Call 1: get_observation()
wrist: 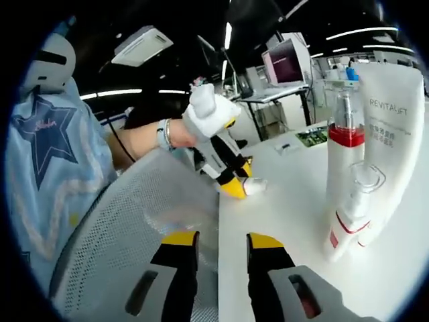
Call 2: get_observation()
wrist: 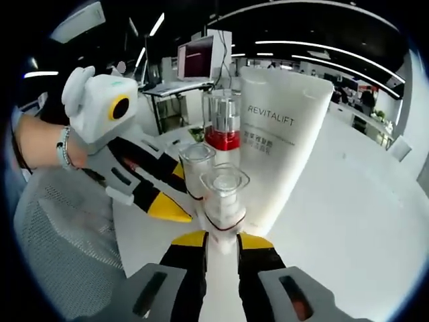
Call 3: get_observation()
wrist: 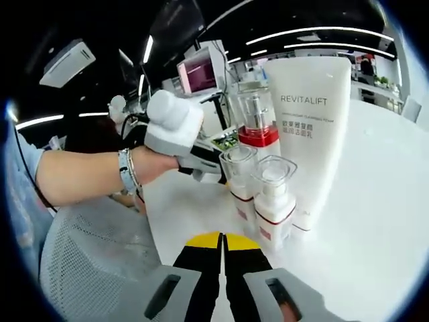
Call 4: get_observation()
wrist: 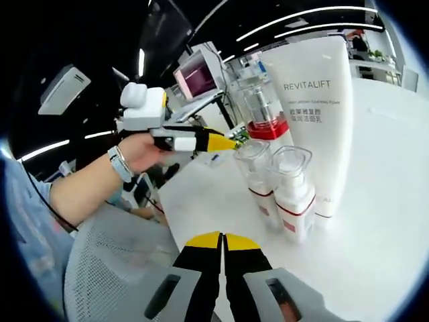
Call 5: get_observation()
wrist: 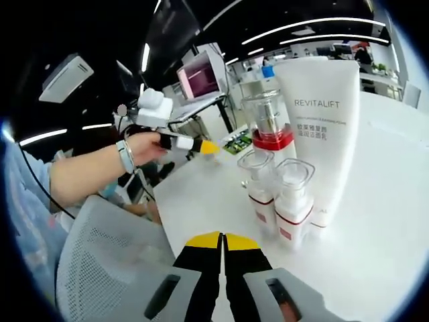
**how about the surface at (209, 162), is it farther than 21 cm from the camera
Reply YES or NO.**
YES

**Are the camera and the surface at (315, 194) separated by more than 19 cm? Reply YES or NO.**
NO

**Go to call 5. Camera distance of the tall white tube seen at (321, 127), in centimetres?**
7.4 cm

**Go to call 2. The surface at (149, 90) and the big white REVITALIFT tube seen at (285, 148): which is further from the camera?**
the surface at (149, 90)

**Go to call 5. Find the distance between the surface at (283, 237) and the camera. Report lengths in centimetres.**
12.7 cm

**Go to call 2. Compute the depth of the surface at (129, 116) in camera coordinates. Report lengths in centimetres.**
12.2 cm

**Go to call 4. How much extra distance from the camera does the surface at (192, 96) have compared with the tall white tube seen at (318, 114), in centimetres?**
68.3 cm

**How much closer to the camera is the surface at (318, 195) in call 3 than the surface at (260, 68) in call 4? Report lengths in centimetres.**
221.6 cm

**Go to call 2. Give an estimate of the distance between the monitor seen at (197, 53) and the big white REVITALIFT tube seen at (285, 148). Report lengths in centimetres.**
73.7 cm

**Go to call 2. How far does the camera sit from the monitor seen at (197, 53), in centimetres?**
52.9 cm

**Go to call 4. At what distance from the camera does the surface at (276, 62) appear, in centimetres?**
6.7 cm

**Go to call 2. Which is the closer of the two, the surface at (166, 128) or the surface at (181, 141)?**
the surface at (181, 141)

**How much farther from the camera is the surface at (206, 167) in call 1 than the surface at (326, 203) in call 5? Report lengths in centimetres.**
13.6 cm

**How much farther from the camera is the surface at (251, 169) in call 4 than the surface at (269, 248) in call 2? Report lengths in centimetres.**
4.0 cm

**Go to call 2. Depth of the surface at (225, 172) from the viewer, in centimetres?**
9.3 cm

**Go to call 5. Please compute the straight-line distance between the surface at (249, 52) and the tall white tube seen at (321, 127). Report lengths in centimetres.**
539.7 cm

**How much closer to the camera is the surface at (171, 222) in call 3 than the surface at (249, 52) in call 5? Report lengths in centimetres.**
340.4 cm

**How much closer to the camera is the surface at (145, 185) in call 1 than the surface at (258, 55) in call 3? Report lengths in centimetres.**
347.0 cm

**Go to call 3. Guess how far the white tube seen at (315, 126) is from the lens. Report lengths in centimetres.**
7.2 cm

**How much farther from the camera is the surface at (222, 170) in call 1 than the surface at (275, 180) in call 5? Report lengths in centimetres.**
14.9 cm

